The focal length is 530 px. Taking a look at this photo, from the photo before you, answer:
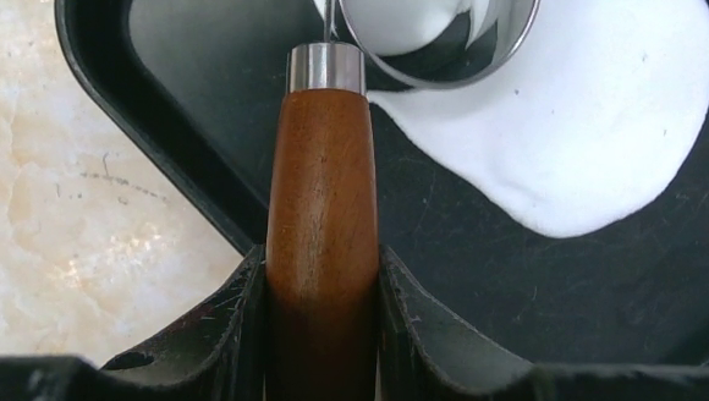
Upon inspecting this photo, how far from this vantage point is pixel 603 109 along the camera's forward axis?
0.220m

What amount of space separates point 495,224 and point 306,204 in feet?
0.481

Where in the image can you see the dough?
[604, 93]

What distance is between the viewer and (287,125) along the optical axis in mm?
116

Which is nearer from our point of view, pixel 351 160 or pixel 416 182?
pixel 351 160

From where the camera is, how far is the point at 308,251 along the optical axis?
0.109 m

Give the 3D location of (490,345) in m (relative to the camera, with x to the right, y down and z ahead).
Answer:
(0.021, 0.022, 0.083)

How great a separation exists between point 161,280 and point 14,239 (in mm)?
58

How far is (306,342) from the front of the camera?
0.107 meters

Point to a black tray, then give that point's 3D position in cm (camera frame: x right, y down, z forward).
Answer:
[190, 32], at (-6.0, -6.2, 18.9)

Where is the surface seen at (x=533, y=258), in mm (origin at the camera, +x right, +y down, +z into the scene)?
(82, 27, 247)

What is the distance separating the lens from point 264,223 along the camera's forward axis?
0.212 m

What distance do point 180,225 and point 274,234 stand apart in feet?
0.360

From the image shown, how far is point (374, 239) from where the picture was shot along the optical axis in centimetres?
11.8

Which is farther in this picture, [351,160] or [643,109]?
[643,109]

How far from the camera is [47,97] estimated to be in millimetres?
187

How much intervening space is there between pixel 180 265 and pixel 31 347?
7.0cm

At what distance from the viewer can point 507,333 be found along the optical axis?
0.256 m

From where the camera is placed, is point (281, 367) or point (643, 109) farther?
point (643, 109)
